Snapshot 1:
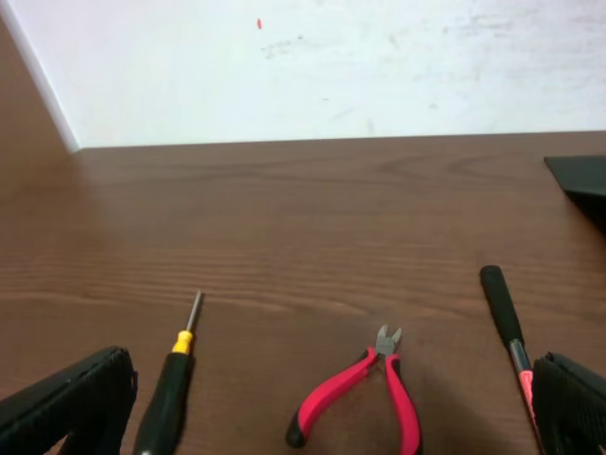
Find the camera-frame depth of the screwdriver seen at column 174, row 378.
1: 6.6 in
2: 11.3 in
2
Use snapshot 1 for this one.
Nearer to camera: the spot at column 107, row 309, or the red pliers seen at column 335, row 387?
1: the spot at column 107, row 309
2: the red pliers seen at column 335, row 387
2
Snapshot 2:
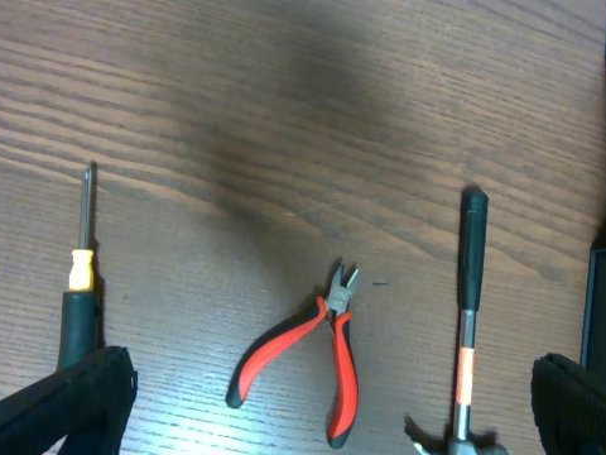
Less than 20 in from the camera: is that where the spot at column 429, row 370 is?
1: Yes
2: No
1
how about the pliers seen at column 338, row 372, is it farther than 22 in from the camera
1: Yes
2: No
2
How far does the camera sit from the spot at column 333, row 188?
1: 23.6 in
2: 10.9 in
2
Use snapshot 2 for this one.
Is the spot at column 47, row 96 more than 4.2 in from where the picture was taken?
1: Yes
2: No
1
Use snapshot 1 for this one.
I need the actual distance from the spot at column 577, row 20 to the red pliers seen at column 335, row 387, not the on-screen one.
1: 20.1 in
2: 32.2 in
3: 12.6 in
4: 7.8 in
1
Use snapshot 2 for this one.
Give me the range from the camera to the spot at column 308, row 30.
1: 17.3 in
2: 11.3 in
2
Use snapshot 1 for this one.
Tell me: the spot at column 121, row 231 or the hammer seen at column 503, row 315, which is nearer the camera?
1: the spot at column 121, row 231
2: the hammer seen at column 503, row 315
2
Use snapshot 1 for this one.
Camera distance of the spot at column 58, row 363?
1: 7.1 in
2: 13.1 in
2
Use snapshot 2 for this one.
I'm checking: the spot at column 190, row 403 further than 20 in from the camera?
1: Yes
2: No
2
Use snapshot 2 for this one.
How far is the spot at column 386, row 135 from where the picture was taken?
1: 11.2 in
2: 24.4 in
1
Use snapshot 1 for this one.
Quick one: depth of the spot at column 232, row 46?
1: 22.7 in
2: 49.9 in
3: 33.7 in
1
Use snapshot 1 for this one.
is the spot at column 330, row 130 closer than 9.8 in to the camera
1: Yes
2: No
2
